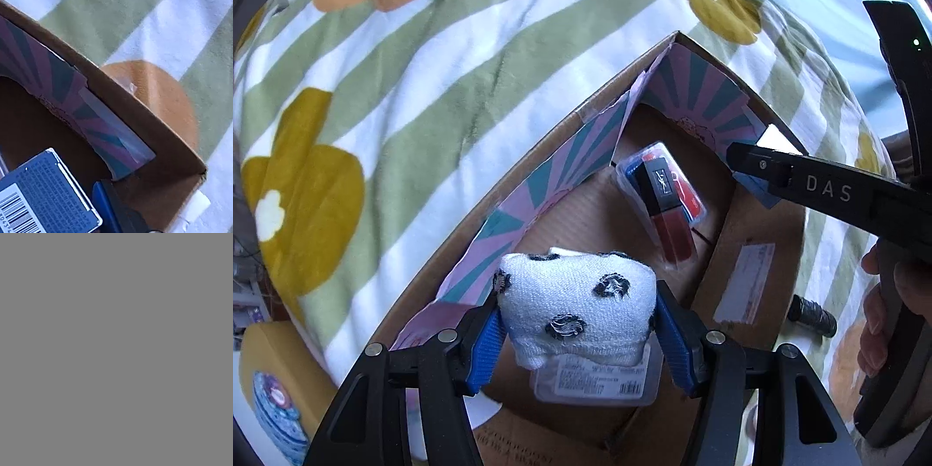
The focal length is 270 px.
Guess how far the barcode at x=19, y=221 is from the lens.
Roughly 8.9 centimetres
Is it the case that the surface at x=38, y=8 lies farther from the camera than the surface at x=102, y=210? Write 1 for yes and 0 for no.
1
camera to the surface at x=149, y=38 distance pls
Roughly 26.5 centimetres
